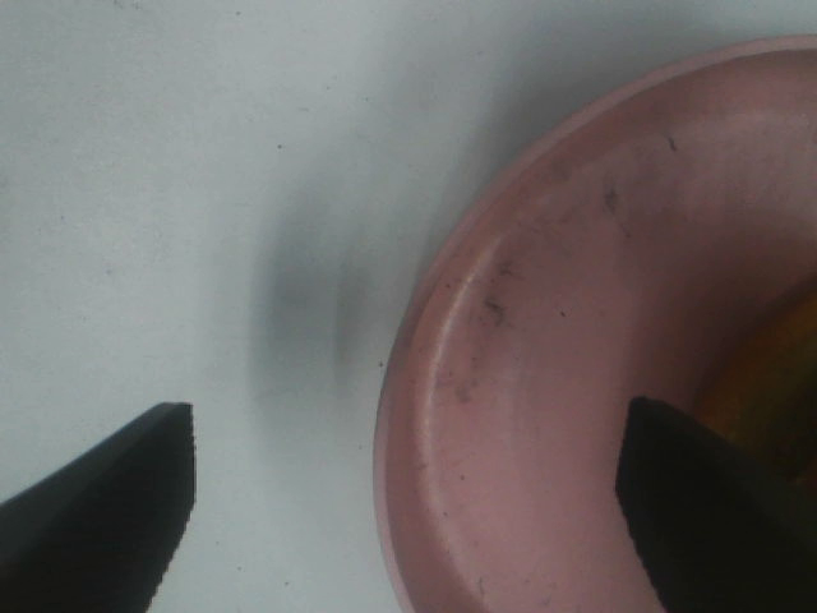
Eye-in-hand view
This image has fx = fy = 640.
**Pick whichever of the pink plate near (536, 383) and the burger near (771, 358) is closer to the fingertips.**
pink plate

